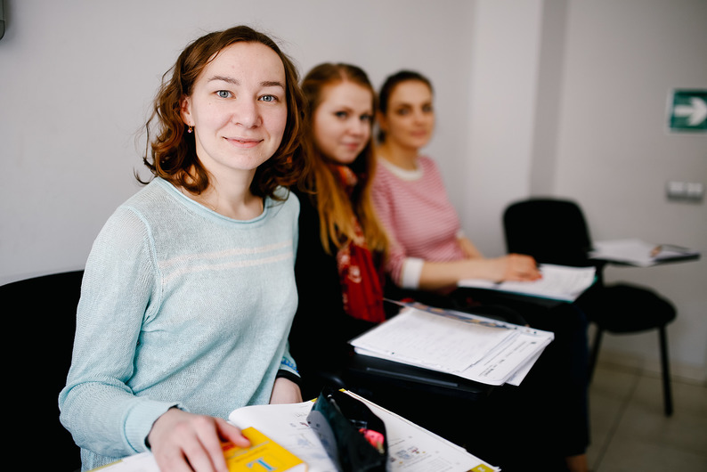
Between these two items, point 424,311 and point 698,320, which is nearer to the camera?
point 424,311

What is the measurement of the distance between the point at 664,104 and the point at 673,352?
137 cm

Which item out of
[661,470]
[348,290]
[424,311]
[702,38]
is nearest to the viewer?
[424,311]

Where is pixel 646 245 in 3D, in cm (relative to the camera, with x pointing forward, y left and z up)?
(223, -131, -4)

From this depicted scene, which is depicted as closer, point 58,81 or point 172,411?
point 172,411

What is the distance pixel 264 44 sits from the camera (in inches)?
39.8

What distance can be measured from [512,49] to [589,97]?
0.56 m

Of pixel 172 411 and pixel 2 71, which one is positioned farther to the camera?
pixel 2 71

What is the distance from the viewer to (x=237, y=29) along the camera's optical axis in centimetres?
98

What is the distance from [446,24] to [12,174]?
2.07m

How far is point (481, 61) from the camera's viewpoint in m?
2.76

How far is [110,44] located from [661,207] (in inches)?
109

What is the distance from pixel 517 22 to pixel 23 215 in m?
2.46

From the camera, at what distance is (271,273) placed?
107cm

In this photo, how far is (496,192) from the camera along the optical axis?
282 cm

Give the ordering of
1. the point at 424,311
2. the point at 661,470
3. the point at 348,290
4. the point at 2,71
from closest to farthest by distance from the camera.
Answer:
the point at 2,71 → the point at 424,311 → the point at 348,290 → the point at 661,470

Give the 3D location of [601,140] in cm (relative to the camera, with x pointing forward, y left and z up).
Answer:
(282, -141, 54)

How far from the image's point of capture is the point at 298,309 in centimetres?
127

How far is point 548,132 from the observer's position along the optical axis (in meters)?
2.83

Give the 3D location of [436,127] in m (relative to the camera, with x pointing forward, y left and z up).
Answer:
(2.57, -0.43, 0.56)

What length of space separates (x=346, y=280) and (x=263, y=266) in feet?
1.59

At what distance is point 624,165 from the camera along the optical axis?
2.78m

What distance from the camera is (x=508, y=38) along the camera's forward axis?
8.71 feet
